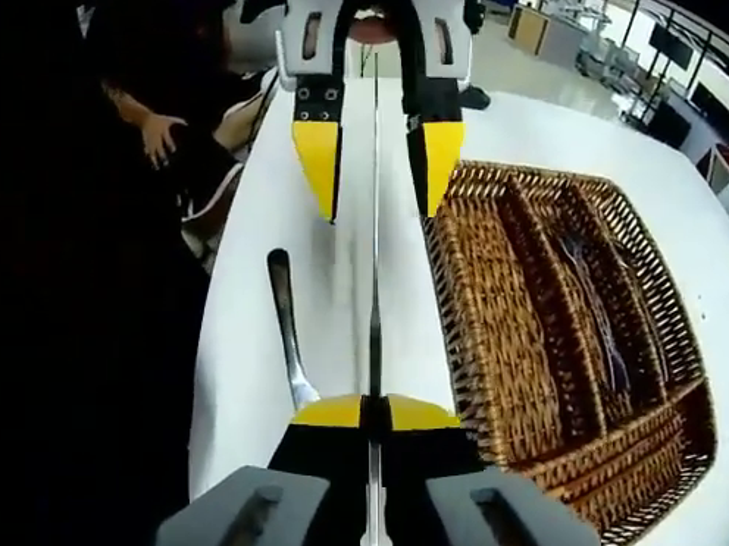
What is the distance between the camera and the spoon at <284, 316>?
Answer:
9.0 inches, roughly.
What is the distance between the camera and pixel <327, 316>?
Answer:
9.1 inches, roughly.
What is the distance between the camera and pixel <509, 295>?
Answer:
9.5 inches, roughly.
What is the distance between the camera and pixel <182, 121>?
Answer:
24.7 inches, roughly.
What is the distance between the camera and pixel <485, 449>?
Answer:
5.8 inches, roughly.
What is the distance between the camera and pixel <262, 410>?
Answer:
7.5 inches, roughly.
